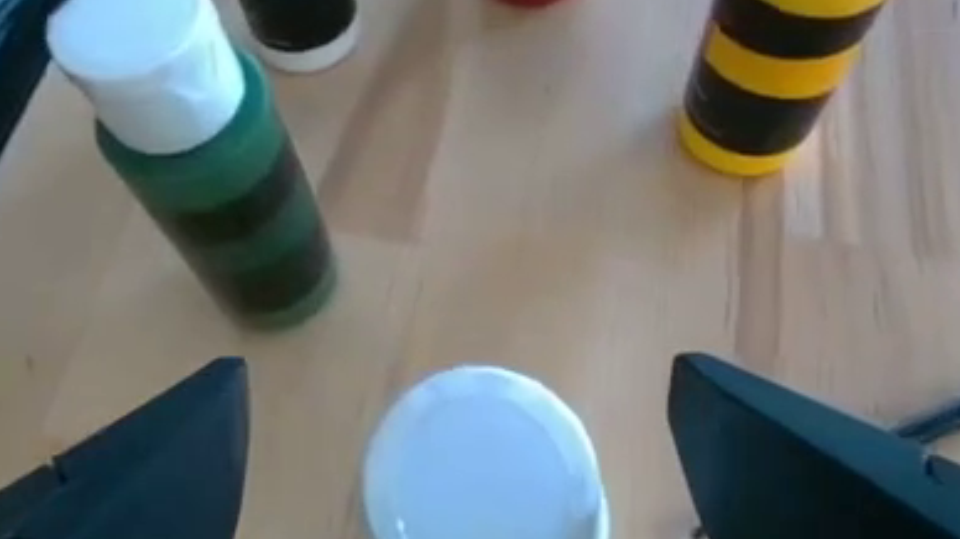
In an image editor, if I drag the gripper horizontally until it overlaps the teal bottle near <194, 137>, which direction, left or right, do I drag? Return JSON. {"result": "left"}
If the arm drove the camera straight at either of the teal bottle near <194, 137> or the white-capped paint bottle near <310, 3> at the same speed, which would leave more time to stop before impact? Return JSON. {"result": "the white-capped paint bottle"}
